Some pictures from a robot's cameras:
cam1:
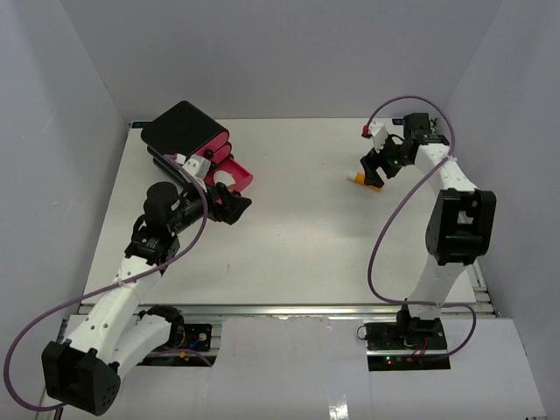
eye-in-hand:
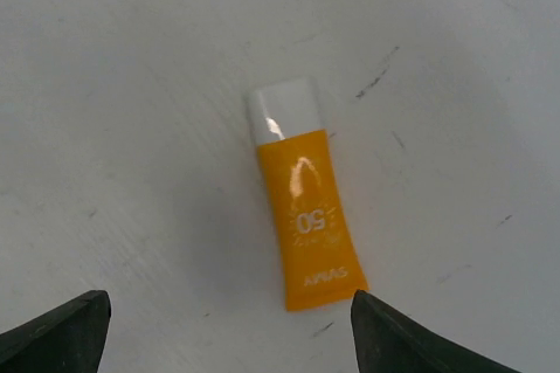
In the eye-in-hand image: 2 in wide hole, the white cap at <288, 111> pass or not Yes
